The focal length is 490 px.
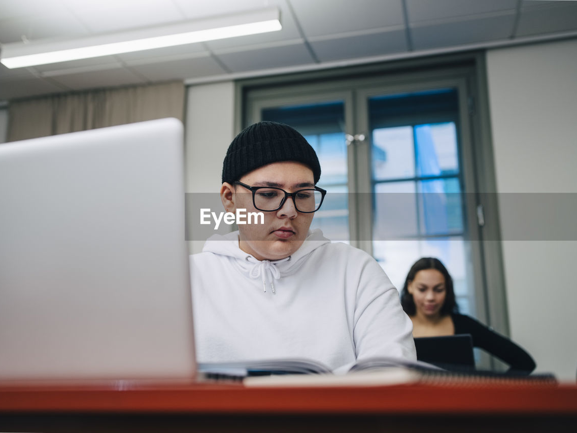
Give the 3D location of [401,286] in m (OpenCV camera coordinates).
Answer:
(0.72, 0.45, 3.12)

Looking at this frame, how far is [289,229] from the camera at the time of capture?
1155 millimetres

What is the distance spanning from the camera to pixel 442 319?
2.69 m

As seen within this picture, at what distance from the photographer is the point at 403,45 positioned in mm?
3209

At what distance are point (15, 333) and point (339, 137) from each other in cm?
312

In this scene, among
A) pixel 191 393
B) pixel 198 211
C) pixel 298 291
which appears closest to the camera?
pixel 191 393

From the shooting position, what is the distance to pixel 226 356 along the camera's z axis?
1.07 m

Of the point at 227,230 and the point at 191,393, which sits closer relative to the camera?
the point at 191,393

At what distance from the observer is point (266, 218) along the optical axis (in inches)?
45.9

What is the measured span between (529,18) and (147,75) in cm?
253

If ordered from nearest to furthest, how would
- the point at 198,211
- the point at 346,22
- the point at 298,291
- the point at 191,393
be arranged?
the point at 191,393 < the point at 298,291 < the point at 346,22 < the point at 198,211

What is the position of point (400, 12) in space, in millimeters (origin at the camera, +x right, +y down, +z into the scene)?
(650, -1182, 2835)

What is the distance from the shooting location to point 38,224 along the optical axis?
21.3 inches

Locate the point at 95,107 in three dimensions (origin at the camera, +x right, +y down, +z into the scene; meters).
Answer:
(-1.49, -0.84, 3.74)

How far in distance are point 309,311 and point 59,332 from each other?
66 centimetres

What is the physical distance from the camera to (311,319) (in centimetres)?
110

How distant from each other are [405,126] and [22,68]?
8.81 feet

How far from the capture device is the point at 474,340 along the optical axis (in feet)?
8.69

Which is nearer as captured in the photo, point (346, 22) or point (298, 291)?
point (298, 291)

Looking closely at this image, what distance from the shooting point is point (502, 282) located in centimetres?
299

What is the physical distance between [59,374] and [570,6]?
320 centimetres

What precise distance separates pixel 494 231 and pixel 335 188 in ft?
3.45

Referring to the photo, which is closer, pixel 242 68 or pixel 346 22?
pixel 346 22
